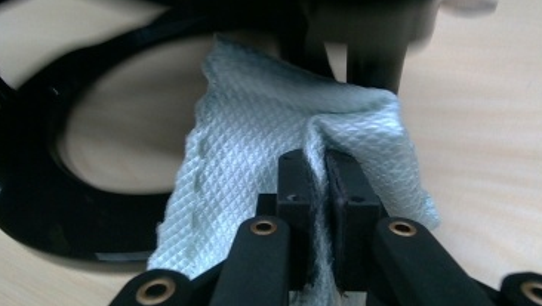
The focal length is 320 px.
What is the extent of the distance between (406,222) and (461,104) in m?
0.169

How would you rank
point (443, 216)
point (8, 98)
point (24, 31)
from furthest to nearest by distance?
point (24, 31) > point (8, 98) > point (443, 216)

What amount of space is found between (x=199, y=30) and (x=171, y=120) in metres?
0.127

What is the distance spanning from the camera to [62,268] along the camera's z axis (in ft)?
0.521

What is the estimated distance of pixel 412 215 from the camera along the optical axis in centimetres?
10.6

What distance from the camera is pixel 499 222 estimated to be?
14.4cm

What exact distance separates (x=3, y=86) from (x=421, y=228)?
0.934 feet

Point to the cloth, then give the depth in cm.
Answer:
(265, 139), 10.7 cm

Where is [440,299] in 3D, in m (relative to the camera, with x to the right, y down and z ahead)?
(0.026, 0.022, 0.048)

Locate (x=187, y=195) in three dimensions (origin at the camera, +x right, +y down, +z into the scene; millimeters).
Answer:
(-25, 13, 100)

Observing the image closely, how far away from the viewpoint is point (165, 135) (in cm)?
21.8

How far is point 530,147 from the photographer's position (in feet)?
0.560

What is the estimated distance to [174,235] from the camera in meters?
0.097

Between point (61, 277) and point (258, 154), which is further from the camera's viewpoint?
point (61, 277)

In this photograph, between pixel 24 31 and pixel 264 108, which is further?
pixel 24 31

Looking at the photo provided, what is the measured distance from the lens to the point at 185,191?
0.100 metres

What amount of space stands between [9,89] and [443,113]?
0.301m

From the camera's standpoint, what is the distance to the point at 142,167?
0.199m
